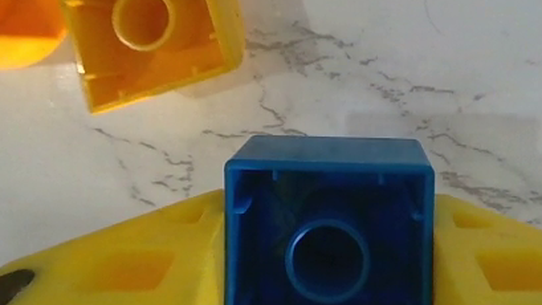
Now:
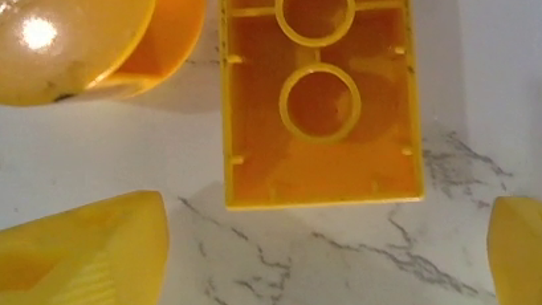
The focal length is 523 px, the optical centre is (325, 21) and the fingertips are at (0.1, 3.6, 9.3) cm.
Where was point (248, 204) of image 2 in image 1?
[105, 107]
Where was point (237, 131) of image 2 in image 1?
[87, 56]
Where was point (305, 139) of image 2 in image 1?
[139, 49]
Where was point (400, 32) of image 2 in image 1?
out of view
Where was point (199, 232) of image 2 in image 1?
[117, 152]
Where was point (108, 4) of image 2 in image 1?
out of view
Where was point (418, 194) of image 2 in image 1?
[231, 67]
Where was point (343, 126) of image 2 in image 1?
[166, 31]
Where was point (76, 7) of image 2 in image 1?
out of view
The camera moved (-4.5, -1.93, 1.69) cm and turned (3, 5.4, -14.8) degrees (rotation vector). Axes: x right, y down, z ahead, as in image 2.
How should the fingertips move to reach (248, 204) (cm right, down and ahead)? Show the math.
Match in image 1: (105, 107)
Lens distortion: small
Without the rotation = (105, 107) rotated by (-3, -5.4, 14.8) degrees = (24, 71)
Disparity in x = 24 - 248 = -224 px
Pixels from centre = 24 - 325 = -301 px
Depth = (focal length * move right - pixels from centre * move ahead) / disparity = (523 * (-4.5) - (-301) * 1.69) / (-224) = (-2353.5 - (-508.69)) / (-224) = -1844.81 / (-224) = 8.2 cm
Right of the camera = (x - centre x) * depth / focal length = (248 - 325) * 8.2 / 523 = -1.2 cm
Down from the camera = (y - centre y) * depth / focal length = (204 - 21) * 8.2 / 523 = 2.9 cm
Offset = (right, down, depth) - fingertips = (-1.2, 2.9, 8.2) - (0.1, 3.6, 9.3) = (-1.3, -0.7, -1.1) cm
Between the fingers? maybe
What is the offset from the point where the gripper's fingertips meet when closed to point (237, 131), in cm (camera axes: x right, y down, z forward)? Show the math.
Match in image 1: (87, 56)
Lens distortion: small
Without the rotation = (87, 56) rotated by (-3, -5.4, 14.8) degrees = (20, 14)
Disparity in x = 20 - 237 = -217 px
Pixels from centre = 20 - 325 = -305 px
Depth = (focal length * move right - pixels from centre * move ahead) / disparity = (523 * (-4.5) - (-305) * 1.69) / (-217) = (-2353.5 - (-515.45)) / (-217) = -1838.05 / (-217) = 8.5 cm
Right of the camera = (x - centre x) * depth / focal length = (237 - 325) * 8.5 / 523 = -1.4 cm
Down from the camera = (y - centre y) * depth / focal length = (131 - 21) * 8.5 / 523 = 1.8 cm
Offset = (right, down, depth) - fingertips = (-1.4, 1.8, 8.5) - (0.1, 3.6, 9.3) = (-1.5, -1.8, -0.8) cm
Between the fingers? no
